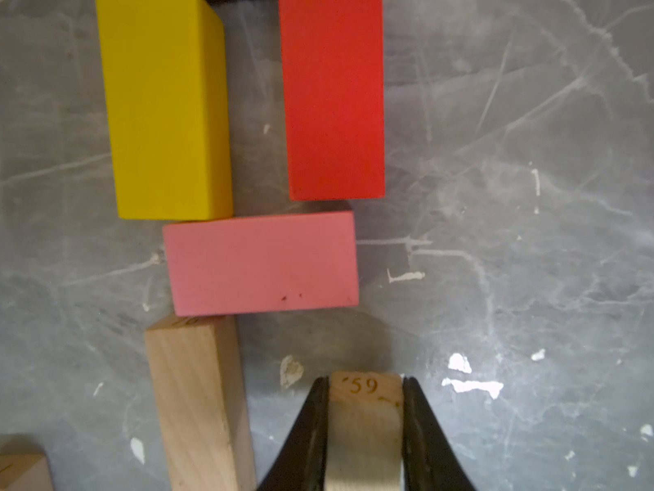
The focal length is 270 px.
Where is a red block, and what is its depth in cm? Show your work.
Position in the image: (332, 97)
Edge pixels: (284, 100), (383, 98)
Span in the image = √((383 − 284)² + (100 − 98)²) = 99 px
Actual span ≈ 2.9 cm
Distance = focal length × actual span ÷ span in the image = 270 × 2.9 ÷ 99 = 7.9 cm
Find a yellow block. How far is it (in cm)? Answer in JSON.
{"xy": [164, 111], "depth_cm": 8.1}
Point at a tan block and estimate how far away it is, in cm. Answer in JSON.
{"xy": [365, 434], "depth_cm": 7.7}
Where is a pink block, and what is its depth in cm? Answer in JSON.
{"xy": [260, 262], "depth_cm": 8.7}
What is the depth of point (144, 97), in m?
0.080
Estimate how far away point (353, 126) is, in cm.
8.1
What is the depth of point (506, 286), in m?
0.102
